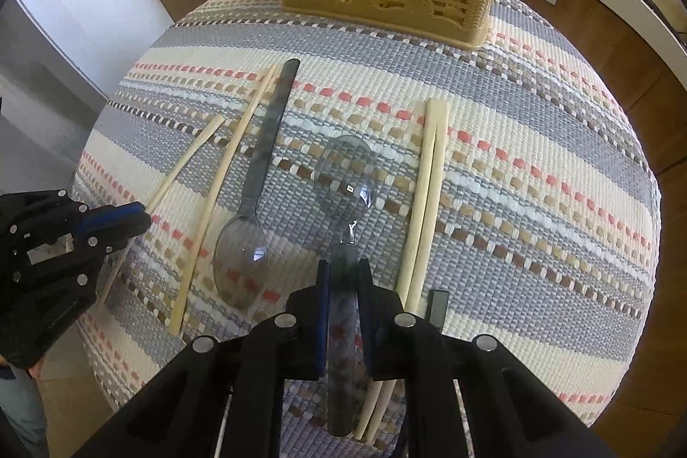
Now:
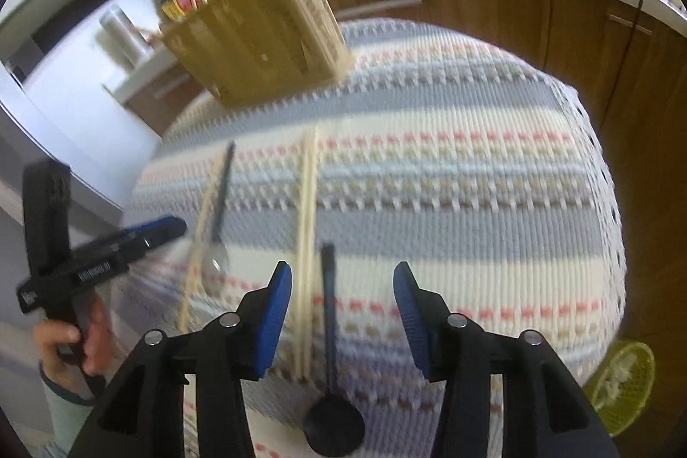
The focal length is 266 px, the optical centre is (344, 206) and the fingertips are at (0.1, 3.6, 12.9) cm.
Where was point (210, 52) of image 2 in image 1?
out of view
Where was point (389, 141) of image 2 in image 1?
[531, 173]
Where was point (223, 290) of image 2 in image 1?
[253, 303]
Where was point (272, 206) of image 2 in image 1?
[362, 199]
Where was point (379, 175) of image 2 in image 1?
[516, 215]
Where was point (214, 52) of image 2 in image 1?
out of view
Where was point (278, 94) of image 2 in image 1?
[383, 23]
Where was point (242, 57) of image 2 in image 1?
out of view
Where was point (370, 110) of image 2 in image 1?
[512, 115]
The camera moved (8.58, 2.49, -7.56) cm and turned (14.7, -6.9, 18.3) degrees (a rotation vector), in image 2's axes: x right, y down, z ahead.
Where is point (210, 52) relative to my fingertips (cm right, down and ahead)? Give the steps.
Same point in image 1: out of view, so can't triangulate
Depth ~ 22.2 cm
Right of the camera ~ -14.3 cm
Down from the camera ~ -16.5 cm
From the fingertips = (right, down, depth) - fingertips = (-14.3, -16.5, 22.2) - (0.1, 3.6, 12.9) = (-14.4, -20.1, 9.3) cm
Would closing now pinch that exact spot? no
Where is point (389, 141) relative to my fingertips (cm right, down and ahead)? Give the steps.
Same point in image 1: (531, 173)
Lens distortion: too large to triangulate
Depth ~ 19.5 cm
Right of the camera ~ 3.4 cm
Down from the camera ~ -5.0 cm
From the fingertips = (right, down, depth) - fingertips = (3.4, -5.0, 19.5) - (0.1, 3.6, 12.9) = (3.3, -8.6, 6.6) cm
Would closing now pinch that exact spot? no
